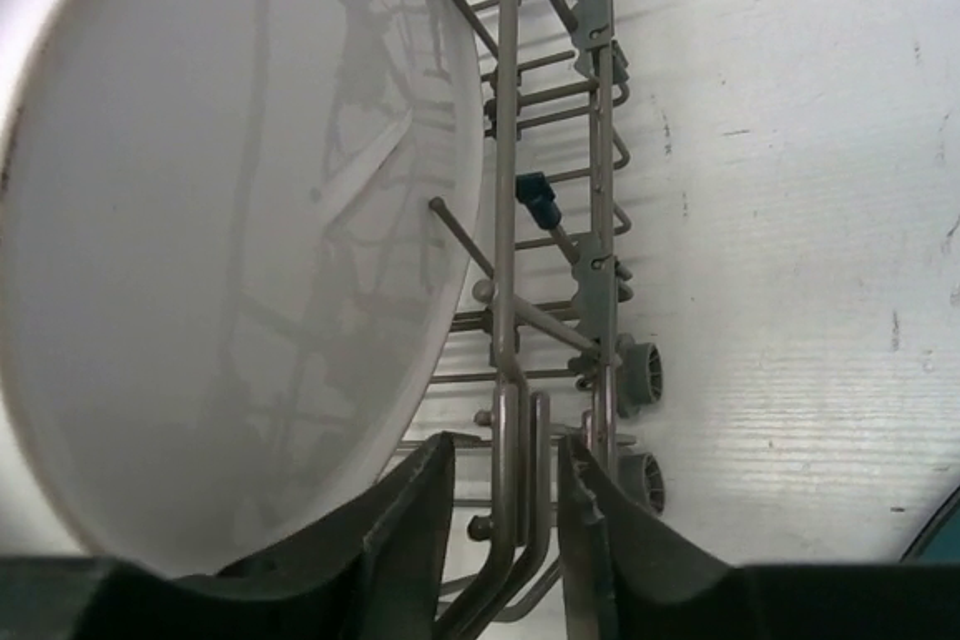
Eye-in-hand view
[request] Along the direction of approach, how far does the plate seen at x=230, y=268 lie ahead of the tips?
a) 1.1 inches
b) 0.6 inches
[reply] a
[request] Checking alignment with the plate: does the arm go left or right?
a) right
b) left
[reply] b
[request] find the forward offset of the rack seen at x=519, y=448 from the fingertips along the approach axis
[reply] 0.4 inches
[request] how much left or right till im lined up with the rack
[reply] right by 0.1 inches
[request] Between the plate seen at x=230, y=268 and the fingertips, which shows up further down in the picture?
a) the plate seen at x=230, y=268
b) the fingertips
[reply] b
